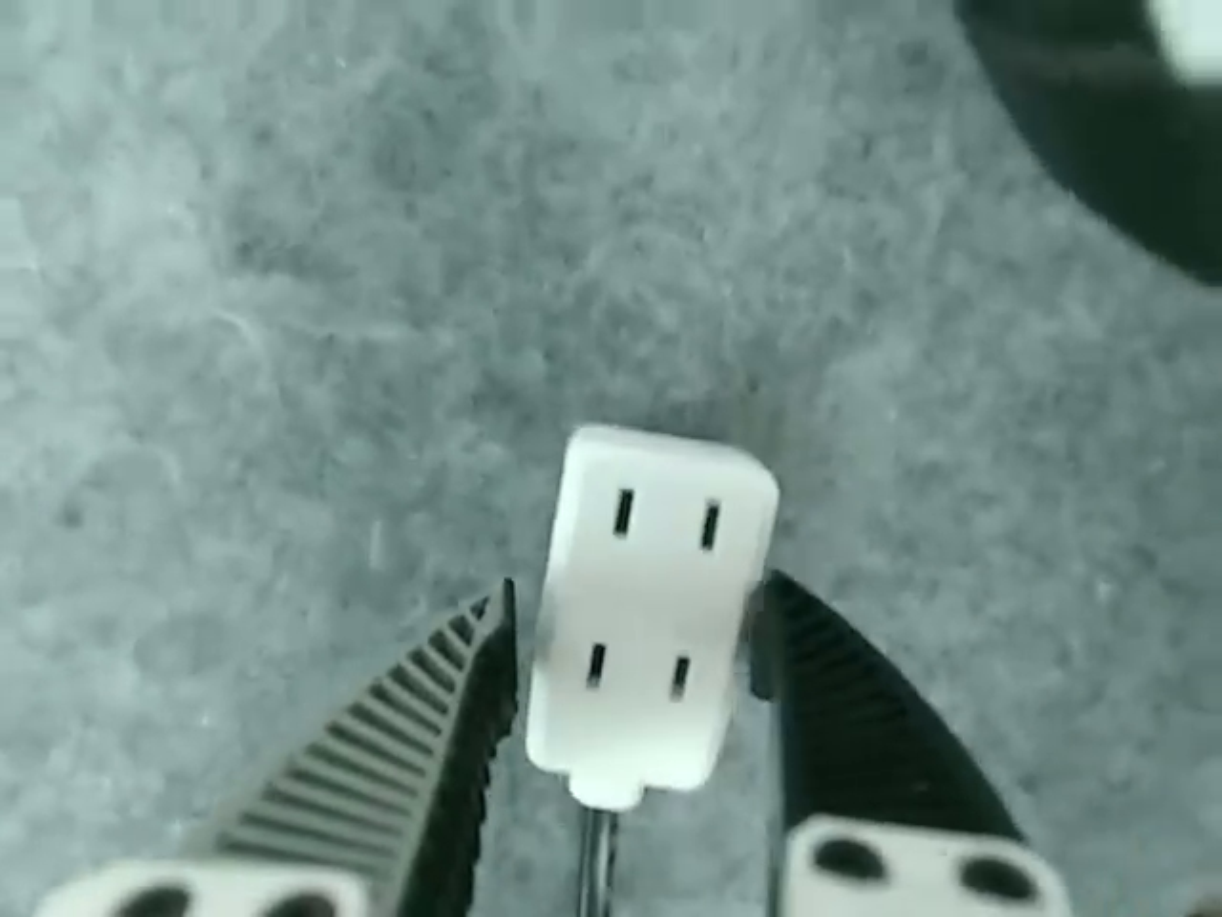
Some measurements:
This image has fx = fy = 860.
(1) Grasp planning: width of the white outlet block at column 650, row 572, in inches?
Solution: The real width of the white outlet block at column 650, row 572 is roughly 1.0 inches.
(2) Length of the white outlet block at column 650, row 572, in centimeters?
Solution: Taking its longest dimension, the white outlet block at column 650, row 572 measures about 5.2 centimeters.
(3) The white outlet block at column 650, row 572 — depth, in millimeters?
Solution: From the lens, the white outlet block at column 650, row 572 is about 112 millimeters away.
